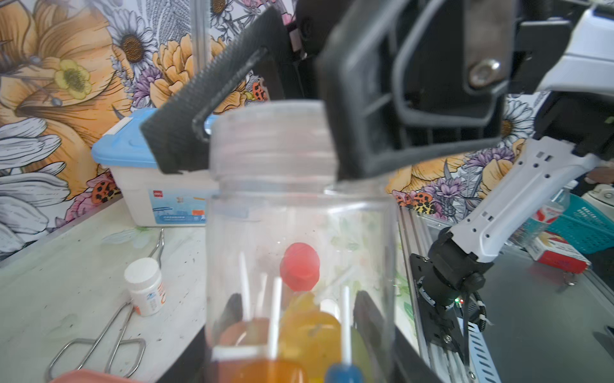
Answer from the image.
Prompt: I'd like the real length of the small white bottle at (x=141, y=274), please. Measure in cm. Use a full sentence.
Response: The overall length of the small white bottle at (x=141, y=274) works out to 9.0cm.

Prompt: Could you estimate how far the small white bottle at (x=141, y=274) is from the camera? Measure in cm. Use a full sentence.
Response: The estimated depth of the small white bottle at (x=141, y=274) from the camera is 31.5cm.

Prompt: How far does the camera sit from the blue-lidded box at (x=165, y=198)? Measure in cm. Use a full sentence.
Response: The distance between the lens and the blue-lidded box at (x=165, y=198) is 44.1cm.

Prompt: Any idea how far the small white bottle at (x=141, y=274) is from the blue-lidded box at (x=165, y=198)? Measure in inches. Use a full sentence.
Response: The distance of the small white bottle at (x=141, y=274) from the blue-lidded box at (x=165, y=198) is about 6.5in.

